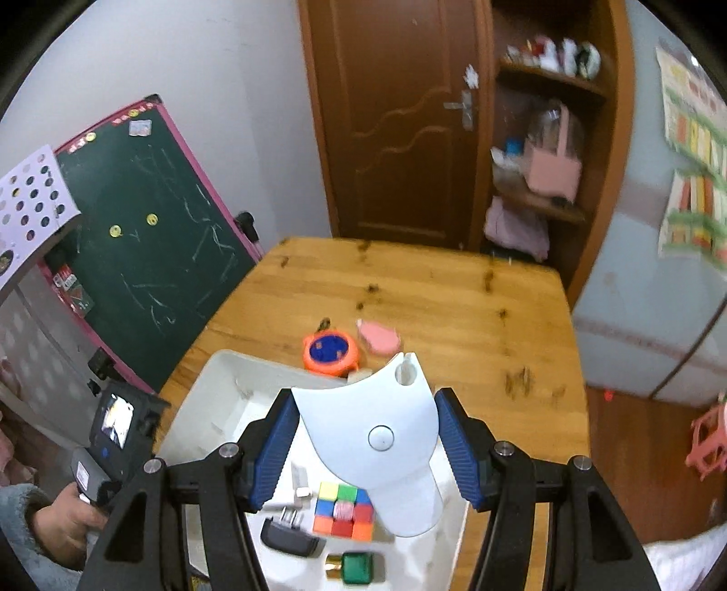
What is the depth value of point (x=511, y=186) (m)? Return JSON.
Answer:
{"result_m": 0.75}
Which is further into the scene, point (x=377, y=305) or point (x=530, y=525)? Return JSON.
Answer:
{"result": "point (x=377, y=305)"}
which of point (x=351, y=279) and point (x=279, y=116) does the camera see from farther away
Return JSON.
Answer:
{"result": "point (x=279, y=116)"}
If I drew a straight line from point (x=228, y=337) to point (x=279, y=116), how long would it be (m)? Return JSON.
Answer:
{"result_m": 1.11}
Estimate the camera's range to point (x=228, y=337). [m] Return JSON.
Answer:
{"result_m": 0.45}
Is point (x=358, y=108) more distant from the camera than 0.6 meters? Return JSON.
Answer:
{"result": true}
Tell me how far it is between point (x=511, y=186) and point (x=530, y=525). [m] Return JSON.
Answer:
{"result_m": 0.96}
